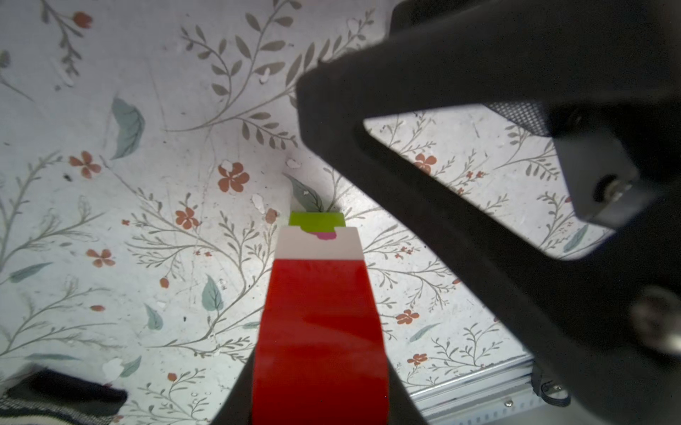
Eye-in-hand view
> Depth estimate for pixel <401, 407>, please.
Approx. 56 mm.
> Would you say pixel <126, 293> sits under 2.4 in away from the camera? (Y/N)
N.
